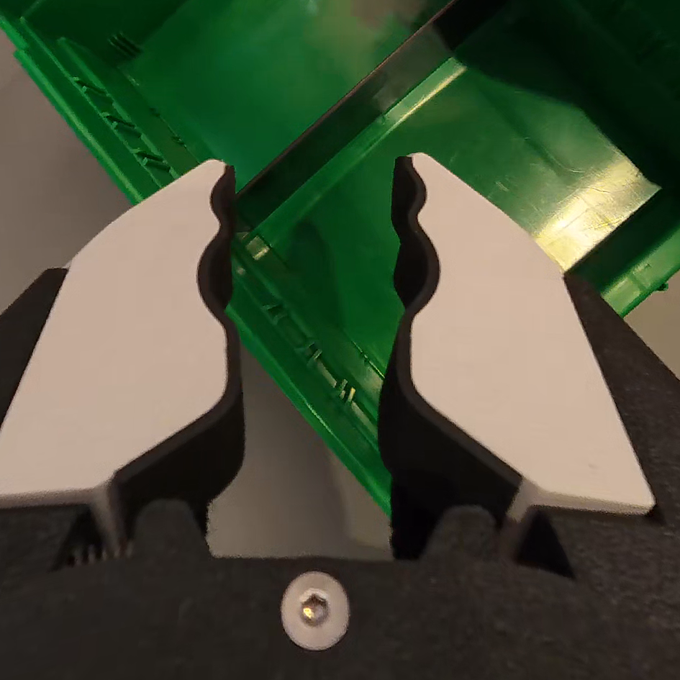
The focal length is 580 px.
Query: the depth at point (668, 573) in cm? Roughly is fine.
Result: 6
Query: Calculate the distance from point (11, 519) to point (668, 573). Report lengths in cm. Roughly is fine.
Result: 7
Query: ok so point (546, 230) and point (11, 519), which one is further away from the camera in this shot
Result: point (546, 230)
